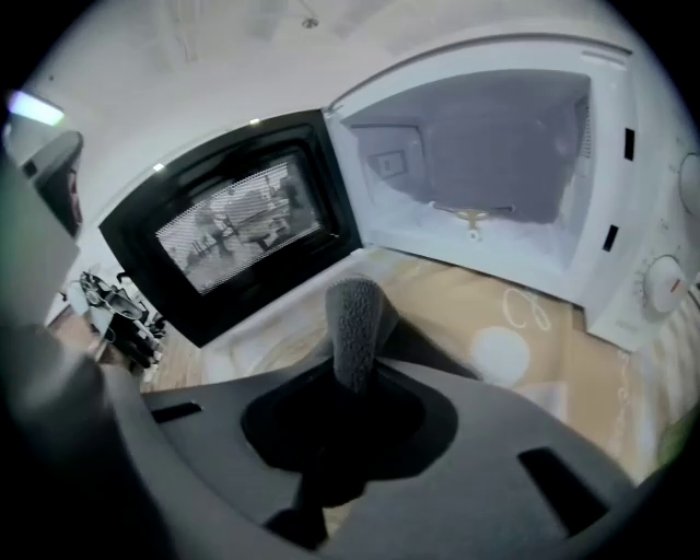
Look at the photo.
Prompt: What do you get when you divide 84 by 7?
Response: Dividing 84 by 7 gives 12.

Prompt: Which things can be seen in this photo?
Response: Microwave, its door, control knobs, gripper, countertop

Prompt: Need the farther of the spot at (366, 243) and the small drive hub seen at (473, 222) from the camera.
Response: The spot at (366, 243) is further away.

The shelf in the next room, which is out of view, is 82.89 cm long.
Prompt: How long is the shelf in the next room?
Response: 82.89 cm

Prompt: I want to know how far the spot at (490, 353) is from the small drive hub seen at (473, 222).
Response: That's roughly 20.4 centimeters.

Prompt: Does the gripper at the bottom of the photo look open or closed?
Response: The gripper looks closed.

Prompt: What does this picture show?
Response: A wrist or gripper camera looks past a grey gripper finger at a white microwave with its door open and an empty interior.

